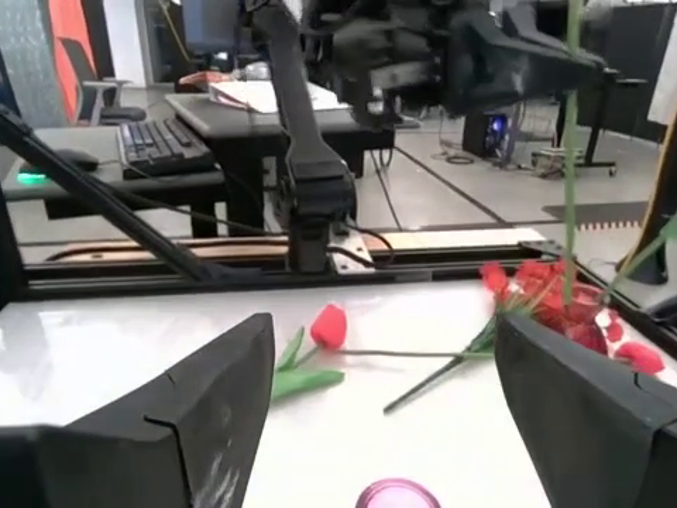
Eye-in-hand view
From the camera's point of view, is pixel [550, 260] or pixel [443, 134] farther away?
That would be pixel [443, 134].
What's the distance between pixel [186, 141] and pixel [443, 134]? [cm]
Somewhere around 530 centimeters.
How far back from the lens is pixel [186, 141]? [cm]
91 centimeters, roughly.
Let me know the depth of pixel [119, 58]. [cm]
468 centimeters.
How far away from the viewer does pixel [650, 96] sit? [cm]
It's about 525 centimeters away.
